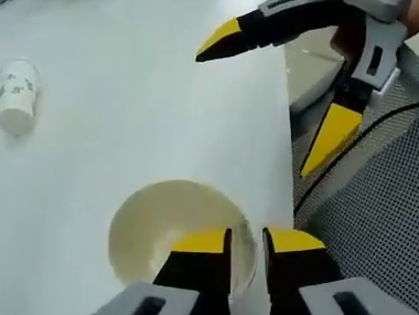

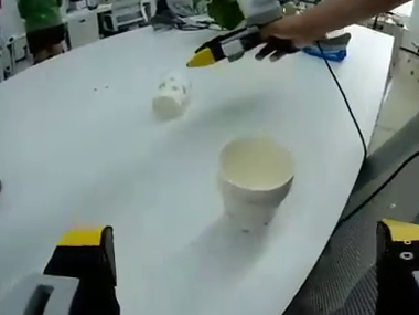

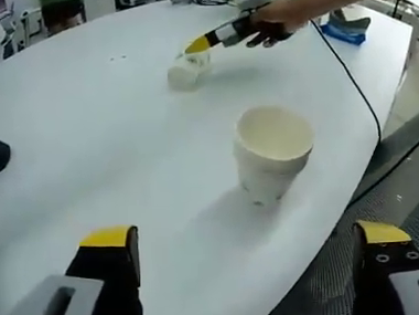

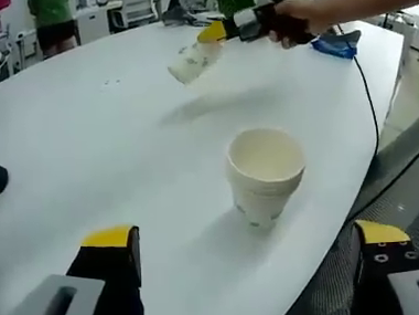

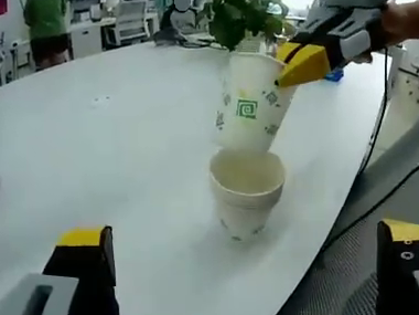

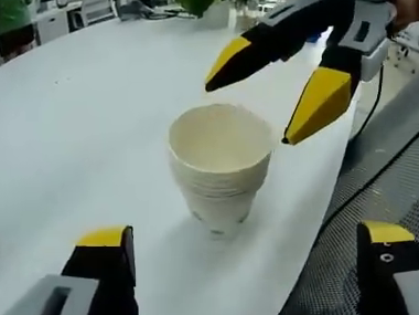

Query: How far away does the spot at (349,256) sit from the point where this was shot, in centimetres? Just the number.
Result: 18.3
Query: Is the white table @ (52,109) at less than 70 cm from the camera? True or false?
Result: true
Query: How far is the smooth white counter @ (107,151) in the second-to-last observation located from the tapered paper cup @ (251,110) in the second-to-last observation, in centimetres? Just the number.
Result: 31.7
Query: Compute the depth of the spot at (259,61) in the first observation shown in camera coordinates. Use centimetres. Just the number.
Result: 35.8
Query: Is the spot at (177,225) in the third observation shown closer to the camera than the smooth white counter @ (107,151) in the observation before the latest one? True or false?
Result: true
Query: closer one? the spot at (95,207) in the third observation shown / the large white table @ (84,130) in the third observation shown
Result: spot at (95,207) in the third observation shown
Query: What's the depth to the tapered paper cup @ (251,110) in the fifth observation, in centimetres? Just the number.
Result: 19.0
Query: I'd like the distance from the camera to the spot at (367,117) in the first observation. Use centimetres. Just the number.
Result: 20.6
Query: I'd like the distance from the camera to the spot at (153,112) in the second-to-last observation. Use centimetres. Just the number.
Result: 52.9
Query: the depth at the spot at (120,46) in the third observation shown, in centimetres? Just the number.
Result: 61.0
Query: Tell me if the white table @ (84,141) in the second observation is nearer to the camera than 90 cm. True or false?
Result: true
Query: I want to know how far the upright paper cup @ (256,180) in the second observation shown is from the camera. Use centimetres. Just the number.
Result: 20.1
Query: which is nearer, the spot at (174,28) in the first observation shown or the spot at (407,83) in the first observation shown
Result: spot at (407,83) in the first observation shown
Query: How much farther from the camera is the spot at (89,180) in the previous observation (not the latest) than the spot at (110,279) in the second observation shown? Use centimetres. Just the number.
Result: 27.3
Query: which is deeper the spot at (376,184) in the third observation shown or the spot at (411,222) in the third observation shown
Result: spot at (376,184) in the third observation shown
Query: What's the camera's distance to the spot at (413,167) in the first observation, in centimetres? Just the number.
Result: 15.3
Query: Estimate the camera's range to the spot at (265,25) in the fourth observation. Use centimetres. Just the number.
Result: 32.1
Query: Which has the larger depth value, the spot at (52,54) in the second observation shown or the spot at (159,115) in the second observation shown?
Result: spot at (52,54) in the second observation shown
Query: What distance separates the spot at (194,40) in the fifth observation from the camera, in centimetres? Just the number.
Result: 115.4
